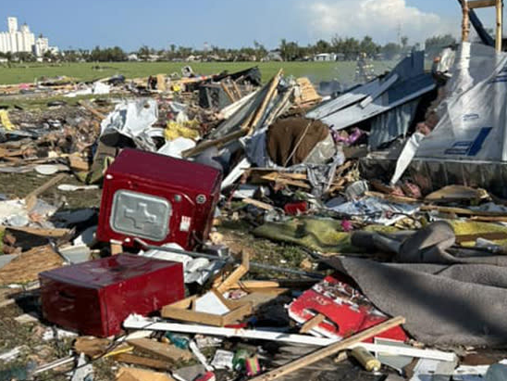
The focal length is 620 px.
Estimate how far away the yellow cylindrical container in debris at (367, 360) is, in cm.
398.4
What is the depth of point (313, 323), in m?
4.223
